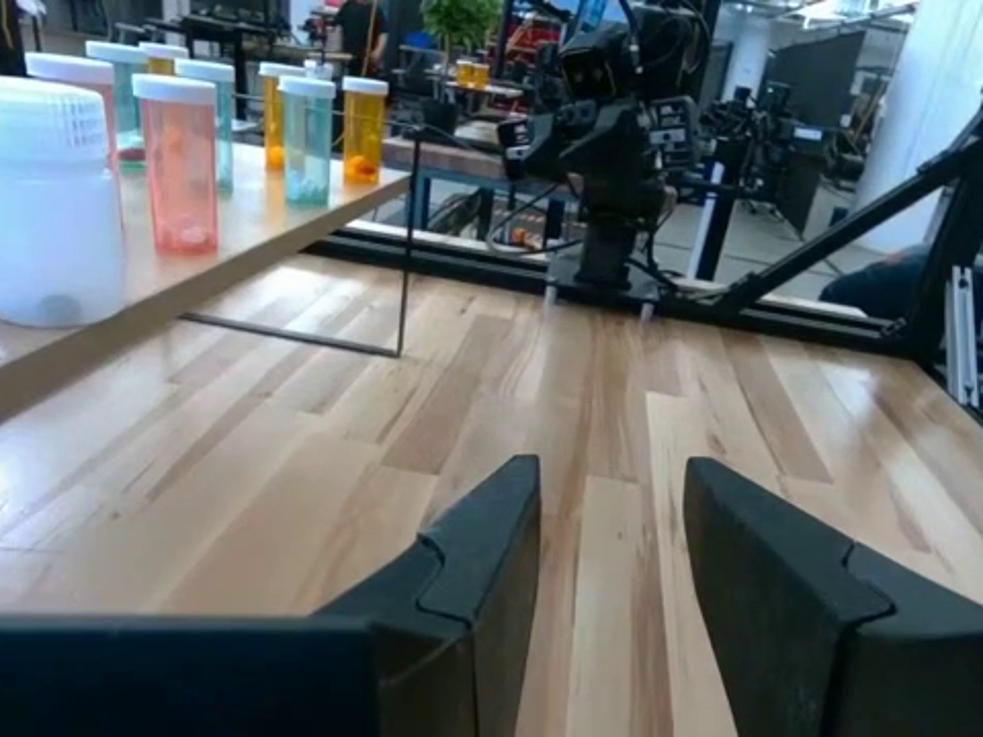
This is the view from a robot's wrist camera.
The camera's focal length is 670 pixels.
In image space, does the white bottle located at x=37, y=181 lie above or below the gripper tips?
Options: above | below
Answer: above
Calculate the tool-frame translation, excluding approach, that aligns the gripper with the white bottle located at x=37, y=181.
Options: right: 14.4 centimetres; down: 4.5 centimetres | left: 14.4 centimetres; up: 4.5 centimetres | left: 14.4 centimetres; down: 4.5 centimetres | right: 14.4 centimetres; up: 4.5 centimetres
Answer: left: 14.4 centimetres; up: 4.5 centimetres
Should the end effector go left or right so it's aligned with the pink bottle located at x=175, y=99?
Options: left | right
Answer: left
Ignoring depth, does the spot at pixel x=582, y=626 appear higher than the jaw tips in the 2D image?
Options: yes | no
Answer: no
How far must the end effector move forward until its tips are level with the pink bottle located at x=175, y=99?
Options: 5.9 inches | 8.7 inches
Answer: 5.9 inches
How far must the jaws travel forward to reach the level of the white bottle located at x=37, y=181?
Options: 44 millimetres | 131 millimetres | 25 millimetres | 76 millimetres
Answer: 76 millimetres
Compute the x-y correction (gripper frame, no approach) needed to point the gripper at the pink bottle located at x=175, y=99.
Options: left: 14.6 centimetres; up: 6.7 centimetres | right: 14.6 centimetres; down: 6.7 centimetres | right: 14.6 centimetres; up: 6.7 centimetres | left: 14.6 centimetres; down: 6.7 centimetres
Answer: left: 14.6 centimetres; up: 6.7 centimetres
